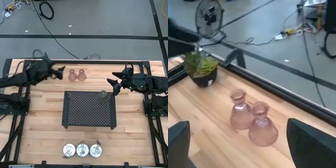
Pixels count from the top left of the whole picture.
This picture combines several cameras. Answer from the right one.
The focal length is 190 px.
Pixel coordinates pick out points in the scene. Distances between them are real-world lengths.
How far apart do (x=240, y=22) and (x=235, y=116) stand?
10.087ft

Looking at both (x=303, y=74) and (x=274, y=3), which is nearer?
(x=303, y=74)

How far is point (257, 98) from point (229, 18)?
328.2 cm

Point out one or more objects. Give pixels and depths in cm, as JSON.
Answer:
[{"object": "small potted plant", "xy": [201, 67], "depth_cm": 60.5}]

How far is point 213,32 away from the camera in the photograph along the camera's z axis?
9.666 ft

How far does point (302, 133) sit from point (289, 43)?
8.323 ft

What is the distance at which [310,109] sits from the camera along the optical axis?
49.6cm

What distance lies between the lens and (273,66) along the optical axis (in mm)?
2196

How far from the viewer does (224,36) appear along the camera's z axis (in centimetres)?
299.6

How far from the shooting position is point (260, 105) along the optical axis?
1.361 feet

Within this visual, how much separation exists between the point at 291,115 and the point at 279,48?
2055 millimetres

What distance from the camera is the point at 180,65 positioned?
0.746 m

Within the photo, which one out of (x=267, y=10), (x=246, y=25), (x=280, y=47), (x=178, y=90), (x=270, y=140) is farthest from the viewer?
(x=267, y=10)

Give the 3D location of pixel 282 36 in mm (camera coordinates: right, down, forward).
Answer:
(394, -630, 2708)

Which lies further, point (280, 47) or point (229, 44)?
point (229, 44)

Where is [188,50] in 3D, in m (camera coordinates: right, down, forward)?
(-0.121, -0.063, 0.356)

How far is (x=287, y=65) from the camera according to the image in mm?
2173

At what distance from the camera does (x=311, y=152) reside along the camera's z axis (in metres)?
0.085
